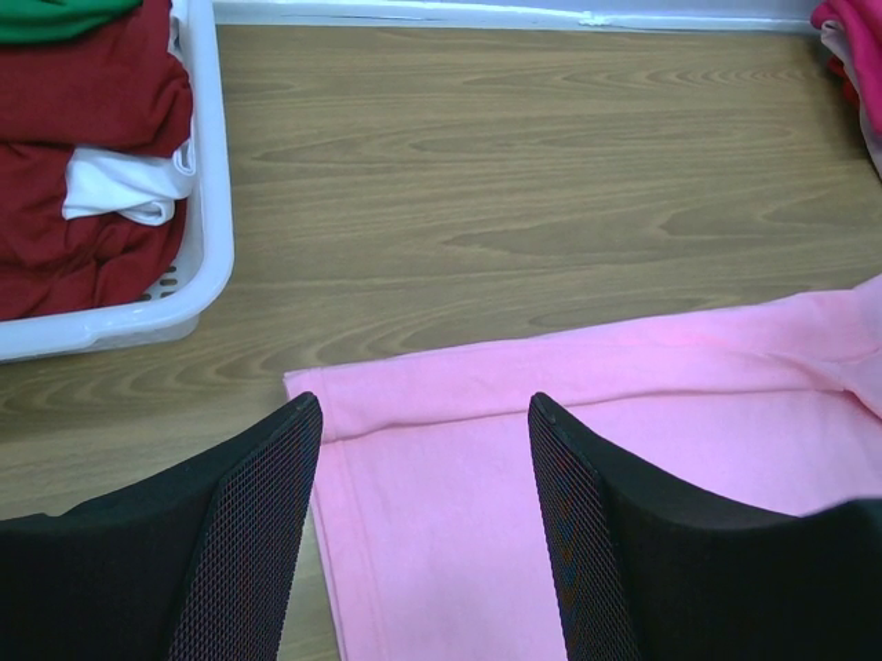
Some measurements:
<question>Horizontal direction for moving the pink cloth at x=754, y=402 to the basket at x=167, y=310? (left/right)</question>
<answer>left</answer>
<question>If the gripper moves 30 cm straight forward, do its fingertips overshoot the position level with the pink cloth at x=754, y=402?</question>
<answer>yes</answer>
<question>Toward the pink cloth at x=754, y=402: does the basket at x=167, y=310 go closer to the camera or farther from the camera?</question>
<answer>farther</answer>
